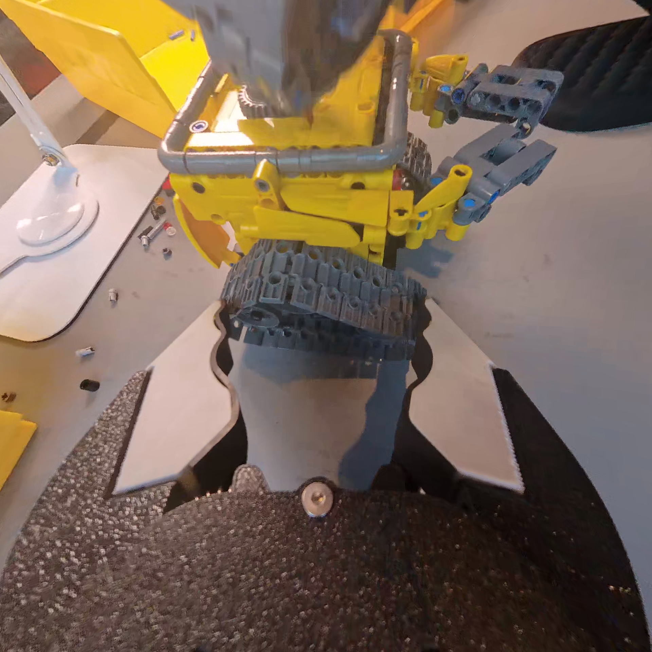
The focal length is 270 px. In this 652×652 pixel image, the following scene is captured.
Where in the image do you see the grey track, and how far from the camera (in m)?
(324, 292), 0.113 m

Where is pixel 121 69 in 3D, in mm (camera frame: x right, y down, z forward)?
(-171, -215, 229)

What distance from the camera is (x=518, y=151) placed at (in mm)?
112

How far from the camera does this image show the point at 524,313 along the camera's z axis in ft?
0.590

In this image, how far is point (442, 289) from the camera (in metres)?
0.194

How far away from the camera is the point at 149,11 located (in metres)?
0.378

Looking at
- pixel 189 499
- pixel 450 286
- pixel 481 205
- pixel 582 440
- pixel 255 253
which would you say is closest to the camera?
pixel 189 499

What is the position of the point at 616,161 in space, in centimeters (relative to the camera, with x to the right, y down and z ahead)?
(23.5, -13.3, 22.1)

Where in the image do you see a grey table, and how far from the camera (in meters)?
[529,317], 0.179 meters

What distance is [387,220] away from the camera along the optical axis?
0.105m

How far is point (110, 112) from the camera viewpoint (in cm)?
34.8

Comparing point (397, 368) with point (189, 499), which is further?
point (397, 368)

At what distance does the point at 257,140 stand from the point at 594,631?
0.462 ft

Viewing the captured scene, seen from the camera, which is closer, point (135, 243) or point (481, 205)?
point (481, 205)

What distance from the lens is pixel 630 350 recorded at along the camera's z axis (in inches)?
6.42

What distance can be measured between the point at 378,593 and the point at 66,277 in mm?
315

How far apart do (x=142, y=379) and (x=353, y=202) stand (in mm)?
92

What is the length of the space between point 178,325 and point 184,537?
0.615 ft

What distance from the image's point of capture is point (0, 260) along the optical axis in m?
0.250
